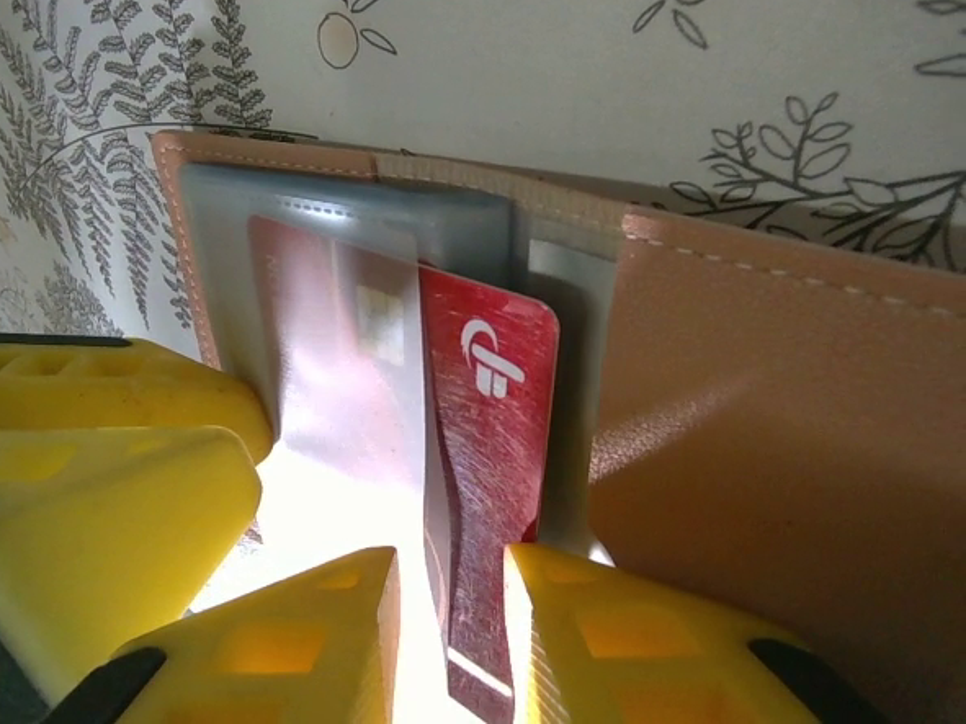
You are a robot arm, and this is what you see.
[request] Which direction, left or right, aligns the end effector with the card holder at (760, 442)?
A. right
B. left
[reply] A
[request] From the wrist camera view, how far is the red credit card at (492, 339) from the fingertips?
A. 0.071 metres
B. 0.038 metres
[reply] B
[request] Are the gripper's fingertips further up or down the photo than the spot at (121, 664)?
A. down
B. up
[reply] B
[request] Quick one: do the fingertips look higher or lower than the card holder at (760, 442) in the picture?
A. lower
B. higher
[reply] A
